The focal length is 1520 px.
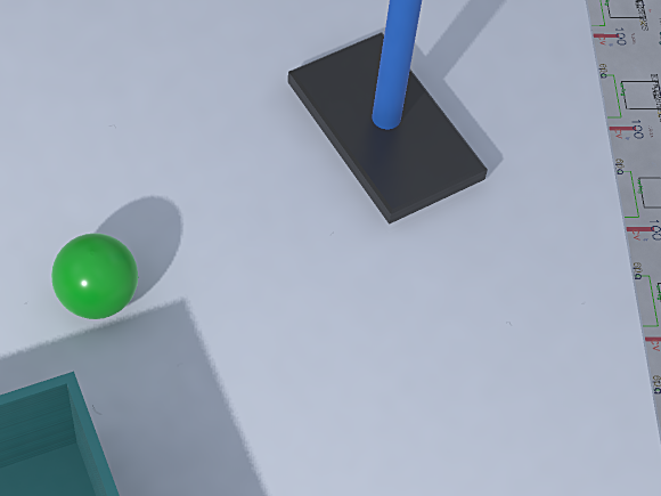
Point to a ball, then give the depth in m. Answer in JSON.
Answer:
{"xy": [95, 276], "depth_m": 0.855}

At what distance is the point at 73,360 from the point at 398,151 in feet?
0.793

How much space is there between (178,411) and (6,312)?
4.75 inches

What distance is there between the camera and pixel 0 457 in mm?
825

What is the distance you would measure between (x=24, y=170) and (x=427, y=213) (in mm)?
253

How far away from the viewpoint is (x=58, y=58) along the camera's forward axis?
99.6 centimetres

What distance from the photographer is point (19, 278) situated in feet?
2.967

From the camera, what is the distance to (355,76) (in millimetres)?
985

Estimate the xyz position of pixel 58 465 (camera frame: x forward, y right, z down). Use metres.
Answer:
(0.839, -0.151, 0.121)

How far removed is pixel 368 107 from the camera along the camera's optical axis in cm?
97.2

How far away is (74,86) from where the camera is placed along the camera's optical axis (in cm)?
98.5

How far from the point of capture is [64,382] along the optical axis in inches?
30.96

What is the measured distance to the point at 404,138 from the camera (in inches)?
37.83

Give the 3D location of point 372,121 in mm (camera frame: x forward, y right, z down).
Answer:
(966, 26, -80)
